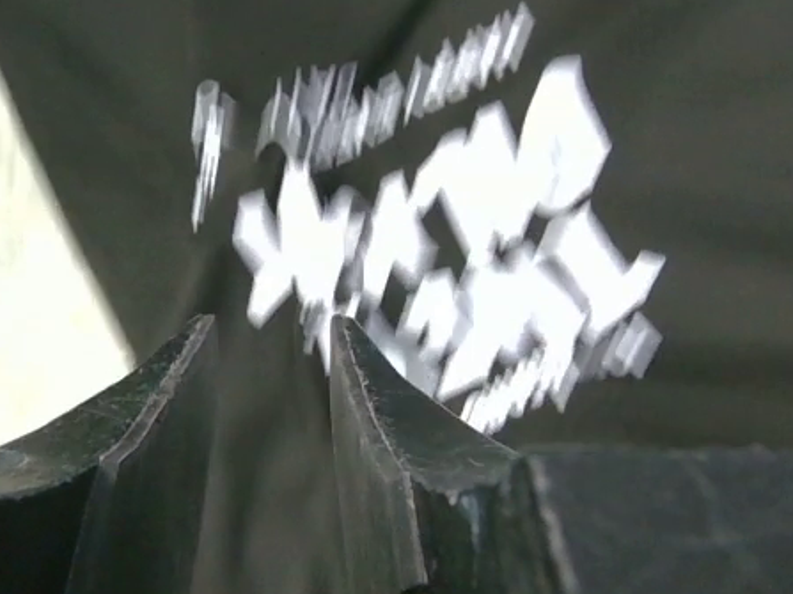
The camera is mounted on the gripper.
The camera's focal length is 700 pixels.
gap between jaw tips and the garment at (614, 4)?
The garment at (614, 4) is 23.3 centimeters away.
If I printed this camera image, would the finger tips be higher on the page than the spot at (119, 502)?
Yes.
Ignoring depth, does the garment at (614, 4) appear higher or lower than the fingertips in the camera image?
In the camera image, the garment at (614, 4) appears higher than the fingertips.
